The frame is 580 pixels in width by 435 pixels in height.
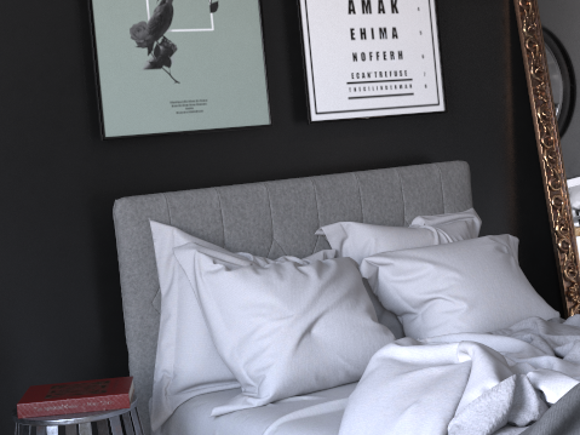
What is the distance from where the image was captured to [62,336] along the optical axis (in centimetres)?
398

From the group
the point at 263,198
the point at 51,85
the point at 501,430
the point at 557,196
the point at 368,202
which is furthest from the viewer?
the point at 557,196

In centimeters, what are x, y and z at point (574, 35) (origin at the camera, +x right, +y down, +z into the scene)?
(142, -91, 551)

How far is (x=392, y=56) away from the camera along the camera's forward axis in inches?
191

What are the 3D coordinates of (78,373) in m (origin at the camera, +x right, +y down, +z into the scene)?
(-0.80, 0.59, 4.02)

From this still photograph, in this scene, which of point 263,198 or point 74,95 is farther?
point 263,198

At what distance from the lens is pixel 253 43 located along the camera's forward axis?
4.42 m

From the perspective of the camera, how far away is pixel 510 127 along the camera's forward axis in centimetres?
532

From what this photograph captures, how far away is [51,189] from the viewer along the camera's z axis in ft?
13.0

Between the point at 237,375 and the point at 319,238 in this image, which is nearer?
the point at 237,375

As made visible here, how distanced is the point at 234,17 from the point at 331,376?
1.55 meters

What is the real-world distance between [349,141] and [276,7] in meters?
0.67

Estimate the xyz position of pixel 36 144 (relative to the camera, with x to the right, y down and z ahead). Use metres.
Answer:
(-0.94, -0.27, 3.92)

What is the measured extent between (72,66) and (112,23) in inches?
8.9

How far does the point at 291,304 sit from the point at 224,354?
29 cm

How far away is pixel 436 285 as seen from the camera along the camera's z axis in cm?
413

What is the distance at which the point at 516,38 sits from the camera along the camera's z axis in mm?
5356

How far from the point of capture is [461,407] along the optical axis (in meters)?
2.84

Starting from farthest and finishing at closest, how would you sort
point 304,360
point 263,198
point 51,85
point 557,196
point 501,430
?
point 557,196
point 263,198
point 51,85
point 304,360
point 501,430

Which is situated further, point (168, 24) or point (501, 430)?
point (168, 24)

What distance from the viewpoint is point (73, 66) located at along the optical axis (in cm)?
401

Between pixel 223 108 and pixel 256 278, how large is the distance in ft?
2.84

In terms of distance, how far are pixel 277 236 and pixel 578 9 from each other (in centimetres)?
223
